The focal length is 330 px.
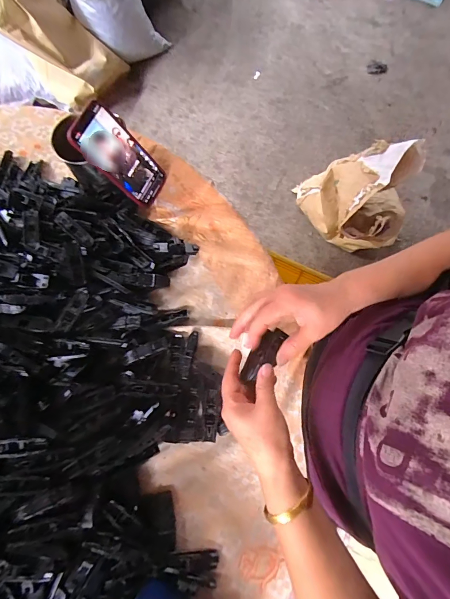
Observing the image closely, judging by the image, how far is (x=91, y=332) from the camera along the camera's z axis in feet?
1.601

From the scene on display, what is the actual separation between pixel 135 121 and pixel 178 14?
48.8 centimetres

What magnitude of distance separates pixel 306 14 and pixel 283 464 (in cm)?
185.1

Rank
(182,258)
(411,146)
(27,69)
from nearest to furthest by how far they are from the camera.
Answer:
(182,258)
(411,146)
(27,69)

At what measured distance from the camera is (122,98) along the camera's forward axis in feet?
4.498

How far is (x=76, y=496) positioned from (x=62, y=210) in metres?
0.414

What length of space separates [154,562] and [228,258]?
17.20 inches

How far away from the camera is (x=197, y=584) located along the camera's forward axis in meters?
0.421

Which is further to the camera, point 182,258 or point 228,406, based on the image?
point 182,258

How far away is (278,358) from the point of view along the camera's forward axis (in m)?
0.369

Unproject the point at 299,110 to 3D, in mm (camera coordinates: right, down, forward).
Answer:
(322, -821, 1442)

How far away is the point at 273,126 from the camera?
142.6cm

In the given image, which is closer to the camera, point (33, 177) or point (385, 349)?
point (385, 349)

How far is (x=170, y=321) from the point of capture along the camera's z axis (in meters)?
0.513

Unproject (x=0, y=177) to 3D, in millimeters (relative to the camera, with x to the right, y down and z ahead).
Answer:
(-389, -211, 574)

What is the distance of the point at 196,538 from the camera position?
44.8 centimetres

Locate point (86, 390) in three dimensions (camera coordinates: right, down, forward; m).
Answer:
(-0.192, 0.126, 0.458)

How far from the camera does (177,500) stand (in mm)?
464

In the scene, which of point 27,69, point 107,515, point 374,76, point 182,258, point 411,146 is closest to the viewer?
point 107,515

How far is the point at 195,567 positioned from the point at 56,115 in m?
0.755

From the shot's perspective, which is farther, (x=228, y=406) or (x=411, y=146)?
(x=411, y=146)

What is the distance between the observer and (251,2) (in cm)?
143.0

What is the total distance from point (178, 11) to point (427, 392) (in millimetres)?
1751
